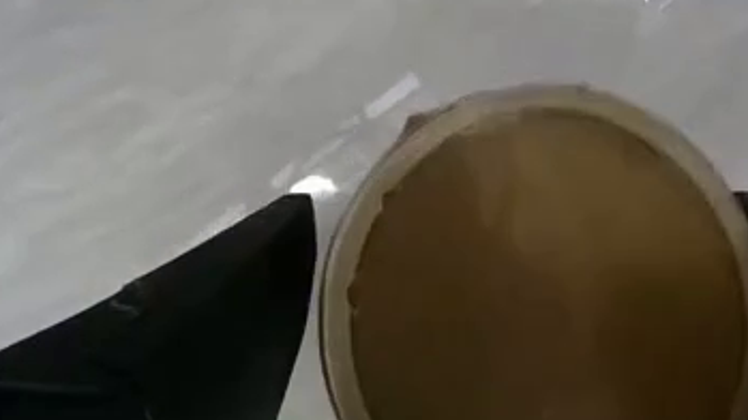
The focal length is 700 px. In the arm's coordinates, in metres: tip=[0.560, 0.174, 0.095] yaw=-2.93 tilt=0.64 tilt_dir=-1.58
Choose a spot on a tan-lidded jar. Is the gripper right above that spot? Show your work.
Tan-lidded jar: at (536, 292)
Spot straight below the gripper: (540, 232)
Gap right in the picture ~ -0.006 m
Gap up in the picture ~ -0.010 m
Picture right, in the arm's axes = (cos(yaw), sin(yaw)) = (cos(-2.93), sin(-2.93)) = (-0.978, -0.210)
Picture up, in the arm's axes = (-sin(yaw), cos(yaw)) = (0.210, -0.978)
Move = gap right * picture right + gap up * picture up = -0.006 * (-0.978, -0.210) + (-0.010) * (0.210, -0.978) = (0.004, 0.011) m
Goal = tip + move = (0.560, 0.174) + (0.004, 0.011) = (0.564, 0.185) m
Length of the move = sqrt(0.004**2 + 0.011**2) = 0.012 m
Lined up (within 0.02 m)? 0.012 < 0.02, so yes
